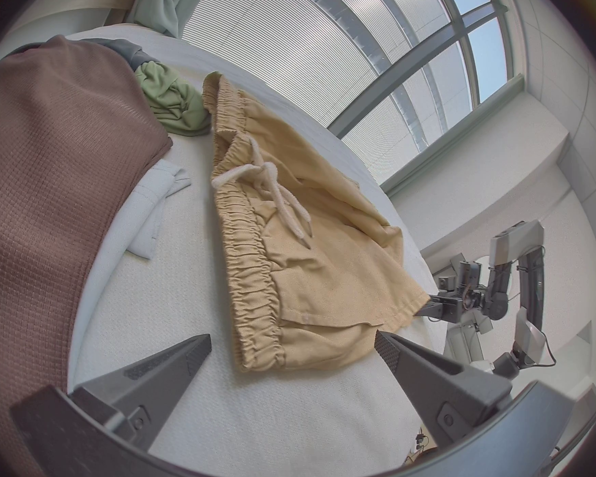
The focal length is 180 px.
What depth does the camera see point (365,139) at in inches?
56.7 inches
How far does point (249,244) lie from the point of view of this shot in inches?
4.7 inches
Compared with point (367,94), is point (219,179) farther from the camera? True or false?
false
Need to know if point (328,355) is further from the camera than point (422,147). True or false?
false
Give me the depth of point (430,175). (Unit: inches)
66.4 inches
